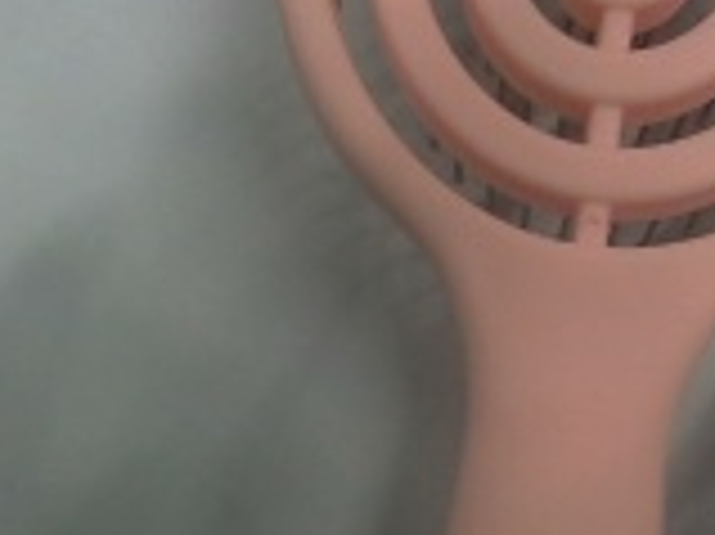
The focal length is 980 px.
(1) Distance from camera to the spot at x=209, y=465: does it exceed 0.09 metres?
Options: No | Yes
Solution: Yes
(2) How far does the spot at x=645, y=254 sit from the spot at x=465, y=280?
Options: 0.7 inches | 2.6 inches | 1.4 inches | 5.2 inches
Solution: 0.7 inches
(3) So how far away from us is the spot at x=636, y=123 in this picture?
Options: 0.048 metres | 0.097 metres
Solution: 0.097 metres
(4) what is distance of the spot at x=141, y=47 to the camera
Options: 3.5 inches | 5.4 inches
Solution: 5.4 inches
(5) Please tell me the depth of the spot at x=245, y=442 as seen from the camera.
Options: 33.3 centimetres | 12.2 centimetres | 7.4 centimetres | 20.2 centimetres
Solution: 12.2 centimetres
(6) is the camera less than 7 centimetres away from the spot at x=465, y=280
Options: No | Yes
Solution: No
